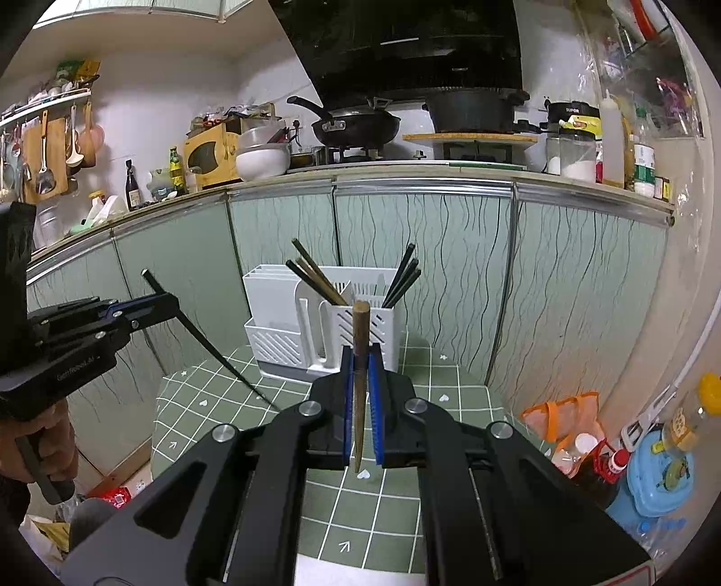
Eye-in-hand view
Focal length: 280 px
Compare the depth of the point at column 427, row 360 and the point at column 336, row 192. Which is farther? The point at column 336, row 192.
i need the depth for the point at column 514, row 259 54.3 cm.
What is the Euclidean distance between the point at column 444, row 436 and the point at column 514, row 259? 58.6 cm.
